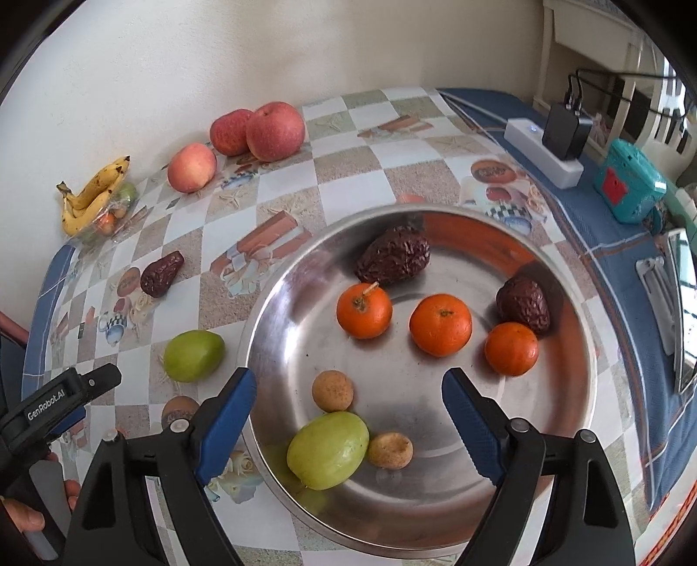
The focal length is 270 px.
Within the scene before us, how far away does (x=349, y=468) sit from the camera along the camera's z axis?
0.408 ft

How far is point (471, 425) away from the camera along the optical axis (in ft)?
0.264

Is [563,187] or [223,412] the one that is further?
[563,187]

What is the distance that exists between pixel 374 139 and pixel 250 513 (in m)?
0.400

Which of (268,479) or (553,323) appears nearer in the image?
(268,479)

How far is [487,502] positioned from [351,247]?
7.98 inches

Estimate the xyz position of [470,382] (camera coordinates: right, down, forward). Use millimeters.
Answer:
(50, 34, 98)

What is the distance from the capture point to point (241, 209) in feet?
0.854

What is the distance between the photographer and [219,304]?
21.9 centimetres

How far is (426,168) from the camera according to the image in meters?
0.239

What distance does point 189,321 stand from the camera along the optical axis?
218mm

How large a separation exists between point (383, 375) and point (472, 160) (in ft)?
0.770

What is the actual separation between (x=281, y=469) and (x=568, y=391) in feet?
0.624

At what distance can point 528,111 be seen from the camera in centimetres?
30.9

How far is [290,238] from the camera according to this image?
23.2cm

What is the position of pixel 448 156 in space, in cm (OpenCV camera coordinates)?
(10.9, -15.3, 24.2)

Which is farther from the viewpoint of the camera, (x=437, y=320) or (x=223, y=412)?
(x=437, y=320)

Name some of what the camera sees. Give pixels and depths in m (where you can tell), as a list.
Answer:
- teal box (627, 183)
- charger (544, 150): 0.216 m
- green fruit (327, 449): 0.125 m
- steel plate (566, 392): 0.126 m
